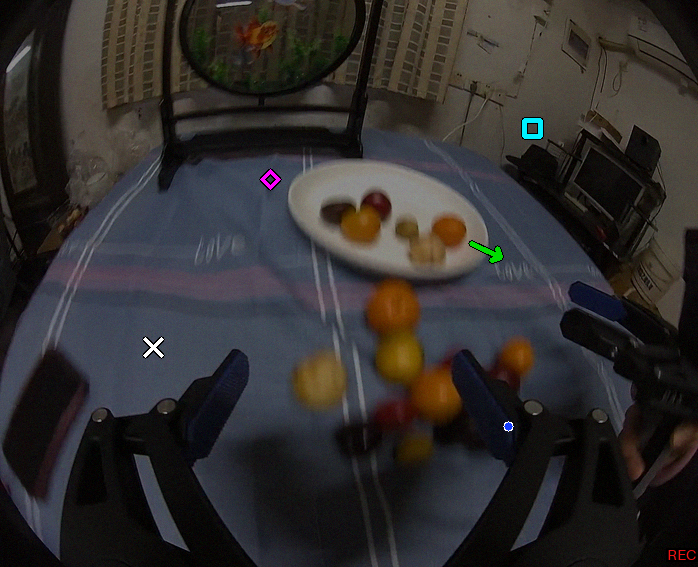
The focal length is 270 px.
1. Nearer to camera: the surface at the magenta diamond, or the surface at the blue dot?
The surface at the blue dot
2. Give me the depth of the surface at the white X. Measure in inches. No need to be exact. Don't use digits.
Seven inches
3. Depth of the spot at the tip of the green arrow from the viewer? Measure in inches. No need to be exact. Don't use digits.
Thirteen inches
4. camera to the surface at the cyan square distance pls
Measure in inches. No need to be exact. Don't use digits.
Forty-one inches
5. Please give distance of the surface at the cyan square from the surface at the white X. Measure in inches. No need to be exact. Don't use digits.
Sixty-seven inches
